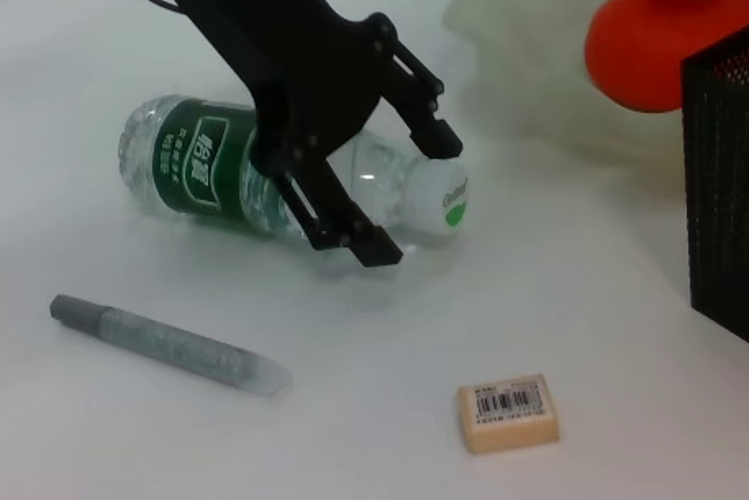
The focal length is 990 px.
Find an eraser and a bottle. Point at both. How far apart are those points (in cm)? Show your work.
Eraser: at (510, 413), depth ~ 34.9 cm
Bottle: at (182, 146), depth ~ 47.7 cm
Difference in the image plane ~ 15.8 cm
Depth difference = 47.7 - 34.9 = 12.8 cm
Total distance = sqrt(difference in the image plane**2 + depth difference**2) = sqrt(15.8**2 + 12.8**2) = 20.3 cm
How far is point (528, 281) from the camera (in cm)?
42.2
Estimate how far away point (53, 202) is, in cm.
56.1
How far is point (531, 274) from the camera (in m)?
0.43
